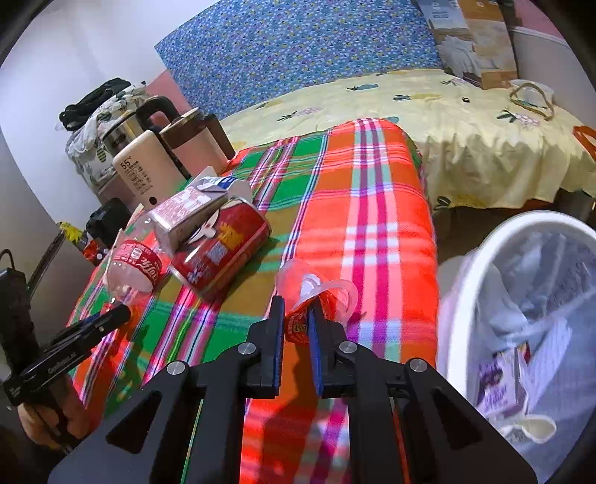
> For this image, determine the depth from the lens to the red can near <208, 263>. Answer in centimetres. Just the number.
16.6
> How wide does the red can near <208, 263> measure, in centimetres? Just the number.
4.8
